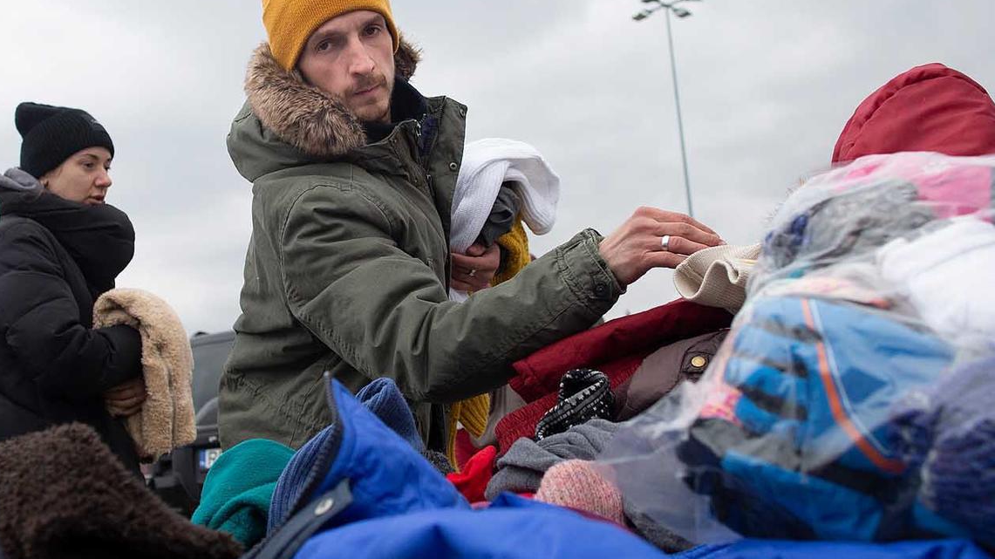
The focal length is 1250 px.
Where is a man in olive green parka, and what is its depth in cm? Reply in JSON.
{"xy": [381, 228], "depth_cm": 221.6}
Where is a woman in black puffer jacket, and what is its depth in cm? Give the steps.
Location: (48, 290)
Endpoints: (41, 426), (58, 109)
Size in the image = sqrt((58 - 41)**2 + (426 - 109)**2) = 317 px
Physical size ~ 86.9 cm
Distance = focal length * physical size / size in the image = 1250 * 86.9 / 317 = 342.7 cm
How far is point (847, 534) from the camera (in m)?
1.066
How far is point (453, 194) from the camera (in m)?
2.516
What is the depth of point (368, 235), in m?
2.172
